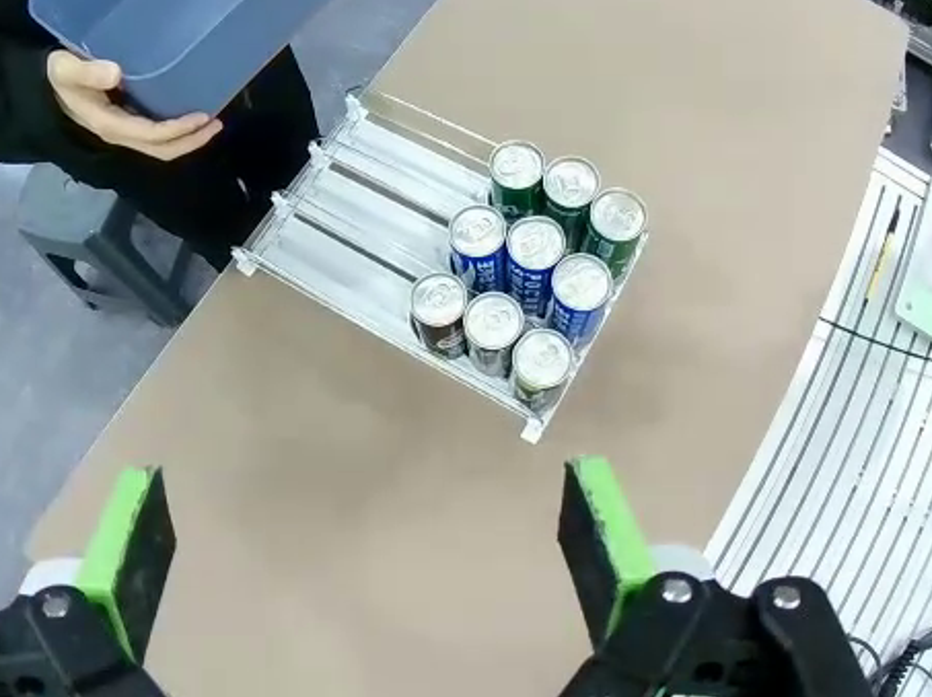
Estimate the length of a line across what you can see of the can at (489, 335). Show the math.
Physical size ≈ 4.6 cm
Endpoints: (466, 335), (519, 335)
Apparent size = 519 - 466 = 53 px
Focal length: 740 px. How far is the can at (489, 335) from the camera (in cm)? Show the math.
Depth = focal length * physical size / apparent size = 740 * 4.6 / 53 = 64.2 cm
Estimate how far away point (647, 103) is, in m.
0.823
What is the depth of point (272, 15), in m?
0.587
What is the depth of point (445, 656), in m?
0.630
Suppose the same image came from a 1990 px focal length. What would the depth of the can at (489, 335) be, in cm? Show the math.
Depth = focal length * physical size / apparent size = 1990 * 4.6 / 53 = 172.7 cm
